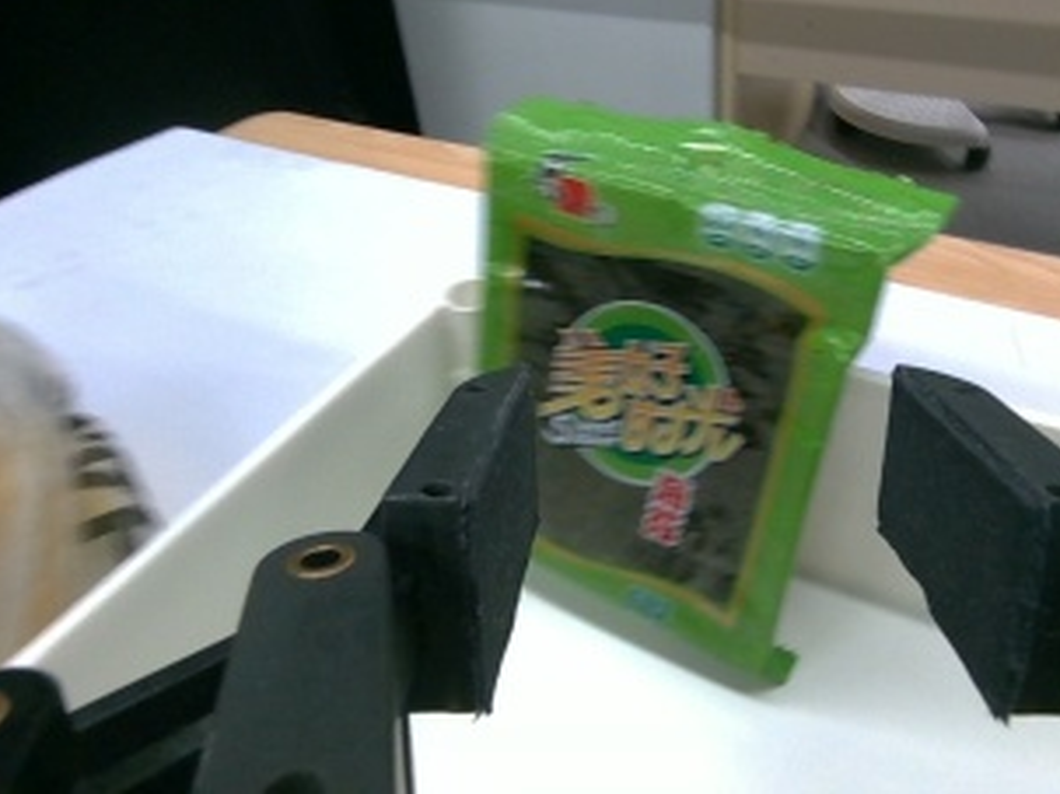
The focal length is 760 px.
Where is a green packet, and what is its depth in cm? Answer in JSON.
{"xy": [694, 250], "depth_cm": 17.8}
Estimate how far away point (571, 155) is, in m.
0.188
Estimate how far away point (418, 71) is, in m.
1.577
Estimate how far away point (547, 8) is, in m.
1.415
